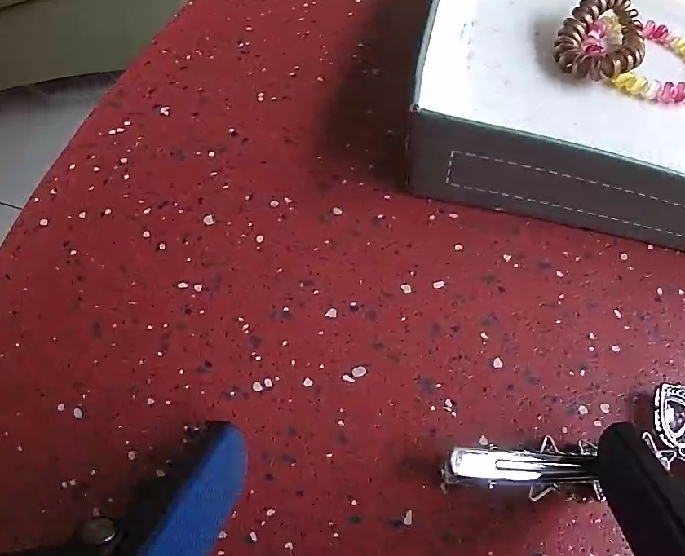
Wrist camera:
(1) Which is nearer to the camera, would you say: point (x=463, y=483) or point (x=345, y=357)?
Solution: Closer: point (x=463, y=483)
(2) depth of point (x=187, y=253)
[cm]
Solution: 15.6 centimetres.
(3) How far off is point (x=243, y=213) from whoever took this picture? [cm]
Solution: 16.1 centimetres or so.
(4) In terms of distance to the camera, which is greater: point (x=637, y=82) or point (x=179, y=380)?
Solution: point (x=637, y=82)
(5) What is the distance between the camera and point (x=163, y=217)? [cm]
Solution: Looks like 16.4 centimetres.
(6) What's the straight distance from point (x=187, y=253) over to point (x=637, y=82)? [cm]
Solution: Approximately 18.1 centimetres.
